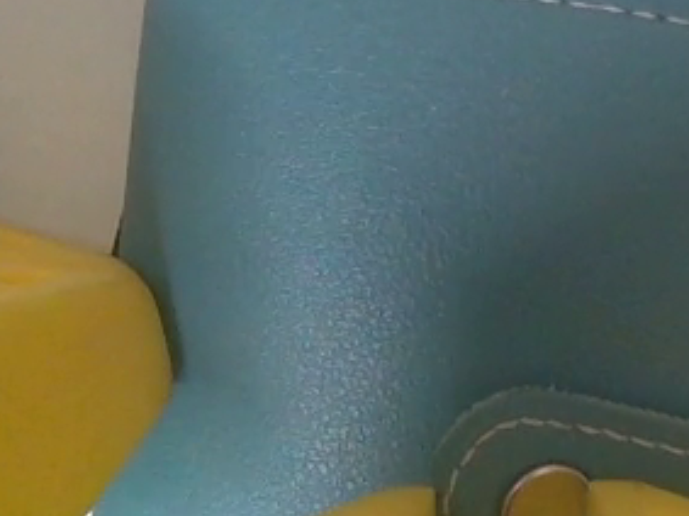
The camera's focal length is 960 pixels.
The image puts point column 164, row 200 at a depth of 107mm.
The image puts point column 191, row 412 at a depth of 110mm.
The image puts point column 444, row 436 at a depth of 97mm.
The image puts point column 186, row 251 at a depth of 106mm.
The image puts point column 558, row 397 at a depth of 92mm.
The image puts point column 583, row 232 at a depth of 89mm.
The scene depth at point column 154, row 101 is 106mm.
